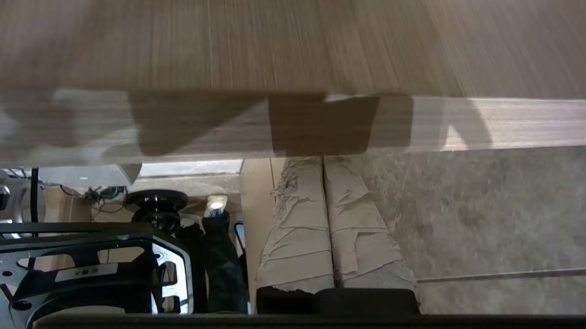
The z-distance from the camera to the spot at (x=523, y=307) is 28.6 centimetres.
